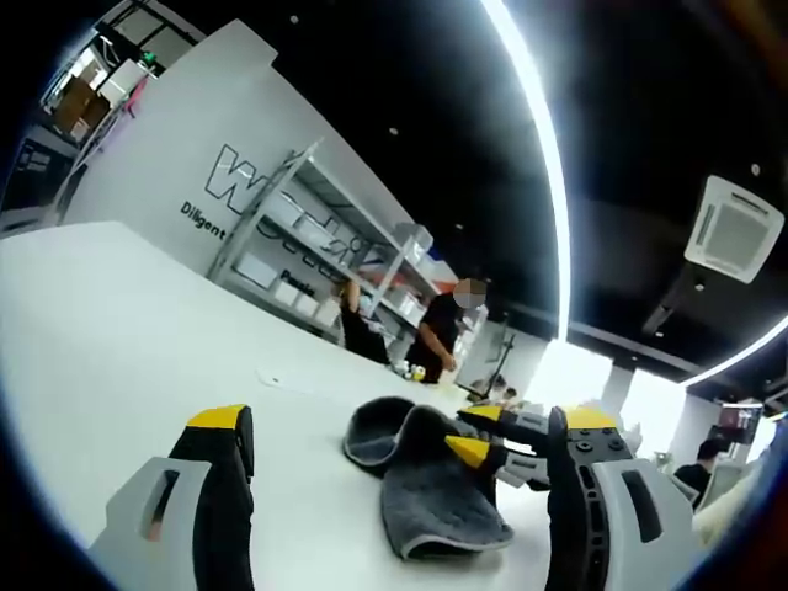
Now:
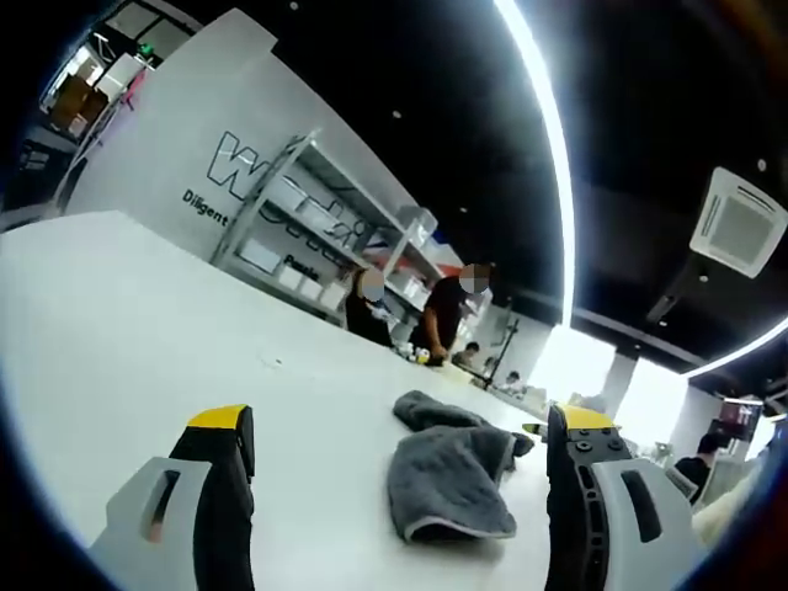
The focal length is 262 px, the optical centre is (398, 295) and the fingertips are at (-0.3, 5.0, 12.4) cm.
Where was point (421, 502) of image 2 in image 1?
[415, 521]
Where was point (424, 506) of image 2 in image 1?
[418, 525]
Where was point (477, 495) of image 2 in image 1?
[470, 513]
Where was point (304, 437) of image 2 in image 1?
[302, 455]
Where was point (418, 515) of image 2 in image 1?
[413, 534]
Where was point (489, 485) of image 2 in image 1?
[482, 502]
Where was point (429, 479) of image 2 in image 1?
[422, 499]
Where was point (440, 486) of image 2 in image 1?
[433, 506]
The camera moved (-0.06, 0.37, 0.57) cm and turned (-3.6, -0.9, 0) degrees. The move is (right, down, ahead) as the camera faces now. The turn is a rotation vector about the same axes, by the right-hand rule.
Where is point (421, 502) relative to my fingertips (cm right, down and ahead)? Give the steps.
In image 1: (415, 521)
Lens distortion: too large to triangulate
Depth by eye ≈ 16.3 cm
Right of the camera ≈ 1.9 cm
Down from the camera ≈ 16.9 cm
Offset = (right, down, depth) - fingertips = (1.9, 16.9, 16.3) - (-0.3, 5.0, 12.4) = (2.2, 11.9, 3.9) cm
Between the fingers? no
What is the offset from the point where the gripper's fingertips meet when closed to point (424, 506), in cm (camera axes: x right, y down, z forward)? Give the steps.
In image 1: (418, 525)
Lens distortion: too large to triangulate
Depth by eye ≈ 15.9 cm
Right of the camera ≈ 2.1 cm
Down from the camera ≈ 17.1 cm
Offset = (right, down, depth) - fingertips = (2.1, 17.1, 15.9) - (-0.3, 5.0, 12.4) = (2.4, 12.1, 3.5) cm
Between the fingers? no
